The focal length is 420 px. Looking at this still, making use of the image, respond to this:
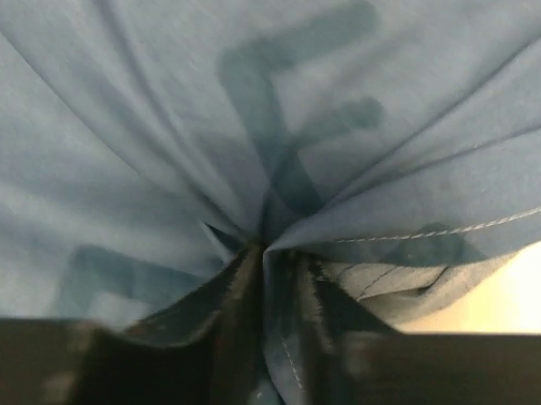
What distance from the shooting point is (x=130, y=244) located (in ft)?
0.453

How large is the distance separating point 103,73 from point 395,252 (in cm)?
9.9

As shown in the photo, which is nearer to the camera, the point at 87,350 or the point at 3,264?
the point at 87,350

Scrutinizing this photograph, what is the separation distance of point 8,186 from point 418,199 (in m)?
0.128

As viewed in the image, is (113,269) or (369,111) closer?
(369,111)

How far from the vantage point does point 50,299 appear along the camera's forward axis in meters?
0.150

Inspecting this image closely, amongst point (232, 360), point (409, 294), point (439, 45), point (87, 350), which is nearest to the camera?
point (87, 350)

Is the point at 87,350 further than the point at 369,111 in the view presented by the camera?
No

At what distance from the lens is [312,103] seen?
118 mm

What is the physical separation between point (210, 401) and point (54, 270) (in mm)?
105

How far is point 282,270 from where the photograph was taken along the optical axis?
0.419 feet

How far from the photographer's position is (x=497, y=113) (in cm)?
11.4

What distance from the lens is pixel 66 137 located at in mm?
132

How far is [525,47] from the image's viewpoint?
0.358ft

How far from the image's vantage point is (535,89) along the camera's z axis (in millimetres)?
112

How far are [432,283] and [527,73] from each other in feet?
0.219

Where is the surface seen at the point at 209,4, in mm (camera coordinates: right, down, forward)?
(-16, -52, 110)

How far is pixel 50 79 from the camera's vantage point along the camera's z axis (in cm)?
12.4

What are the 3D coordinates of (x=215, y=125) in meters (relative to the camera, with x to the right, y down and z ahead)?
(-0.016, -0.022, 0.122)

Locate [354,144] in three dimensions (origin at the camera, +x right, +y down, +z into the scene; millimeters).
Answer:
(24, -17, 118)

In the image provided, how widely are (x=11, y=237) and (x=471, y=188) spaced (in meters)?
0.148

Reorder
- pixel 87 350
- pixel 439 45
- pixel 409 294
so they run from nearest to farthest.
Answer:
pixel 87 350 < pixel 439 45 < pixel 409 294
